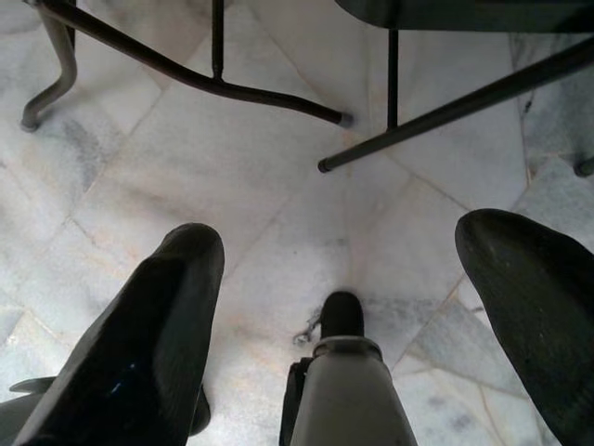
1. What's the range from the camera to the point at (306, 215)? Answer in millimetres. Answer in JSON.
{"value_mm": 656}
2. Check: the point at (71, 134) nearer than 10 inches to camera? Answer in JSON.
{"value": false}
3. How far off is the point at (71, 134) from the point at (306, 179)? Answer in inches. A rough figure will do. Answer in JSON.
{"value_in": 18}
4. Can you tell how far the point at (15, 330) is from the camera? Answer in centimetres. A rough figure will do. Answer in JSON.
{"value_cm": 70}
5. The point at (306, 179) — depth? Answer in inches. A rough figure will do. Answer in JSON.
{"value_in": 26}
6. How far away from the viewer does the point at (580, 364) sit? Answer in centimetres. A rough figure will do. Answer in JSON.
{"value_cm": 6}
